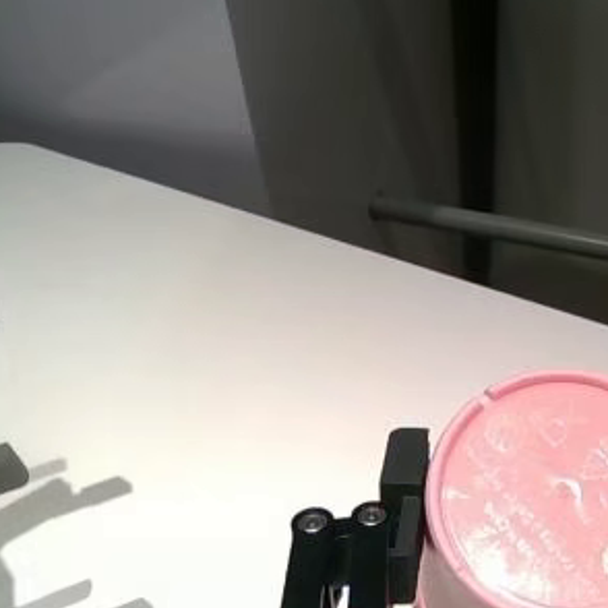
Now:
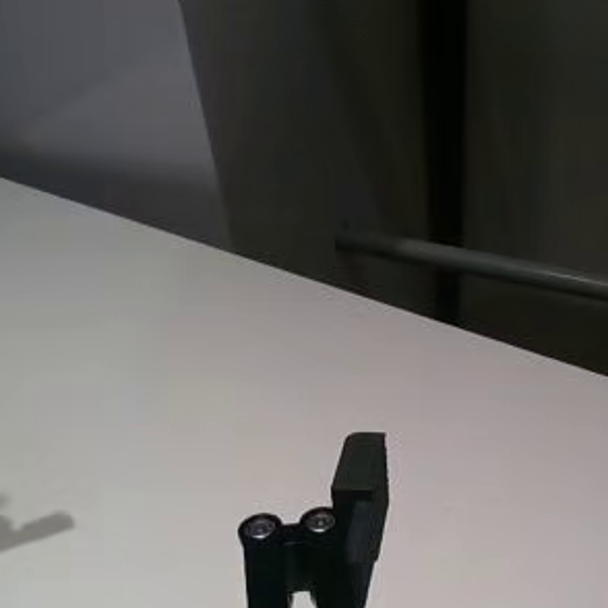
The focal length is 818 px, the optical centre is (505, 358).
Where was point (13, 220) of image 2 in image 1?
[55, 188]
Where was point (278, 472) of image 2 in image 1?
[328, 439]
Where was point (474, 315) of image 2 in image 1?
[507, 282]
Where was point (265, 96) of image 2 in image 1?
[302, 61]
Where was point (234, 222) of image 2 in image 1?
[273, 189]
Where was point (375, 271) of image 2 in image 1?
[409, 238]
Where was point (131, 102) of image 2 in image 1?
[170, 69]
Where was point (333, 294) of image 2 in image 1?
[376, 261]
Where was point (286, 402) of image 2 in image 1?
[333, 369]
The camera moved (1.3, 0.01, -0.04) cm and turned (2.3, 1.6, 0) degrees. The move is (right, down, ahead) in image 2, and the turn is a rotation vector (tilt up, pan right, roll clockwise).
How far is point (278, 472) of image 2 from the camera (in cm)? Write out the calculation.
In image 1: (328, 439)
Lens distortion: small
With the camera's turn undone = (328, 439) rotated by (-2.3, -1.6, 0) degrees = (303, 473)
Shift in x = 303 - 278 = 25 px
Pixels from centre = 303 - 505 = -202 px
Depth = (focal length × move right - pixels from centre × move ahead) / shift = (818 × 1.3 - (-202) × (-0.04)) / 25 = (1063.4 - 8.08) / 25 = 1055.32 / 25 = 42.2 cm
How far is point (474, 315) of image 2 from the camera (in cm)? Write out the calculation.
In image 1: (507, 282)
Lens distortion: small
With the camera's turn undone = (507, 282) rotated by (-2.3, -1.6, 0) degrees = (484, 315)
Shift in x = 484 - 474 = 10 px
Pixels from centre = 484 - 505 = -21 px
Depth = (focal length × move right - pixels from centre × move ahead) / shift = (818 × 1.3 - (-21) × (-0.04)) / 10 = (1063.4 - 0.84) / 10 = 1062.56 / 10 = 106.3 cm
